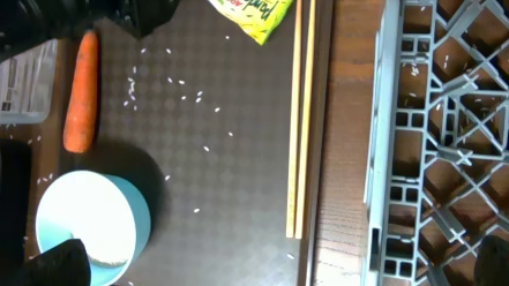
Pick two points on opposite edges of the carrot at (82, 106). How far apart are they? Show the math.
Actual size ≈ 13.6 cm
Opposite edges: (75, 153), (95, 32)
Size in pixels = √((95 − 75)² + (153 − 32)²) = 123 px
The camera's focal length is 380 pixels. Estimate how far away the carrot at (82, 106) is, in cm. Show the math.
Depth = focal length × actual size ÷ size in pixels = 380 × 13.6 ÷ 123 = 42.0 cm
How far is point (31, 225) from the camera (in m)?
0.449
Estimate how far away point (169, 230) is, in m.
0.403
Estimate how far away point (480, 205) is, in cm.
32.9
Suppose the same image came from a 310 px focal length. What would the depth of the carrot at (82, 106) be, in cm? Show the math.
Depth = focal length × actual size ÷ size in pixels = 310 × 13.6 ÷ 123 = 34.3 cm
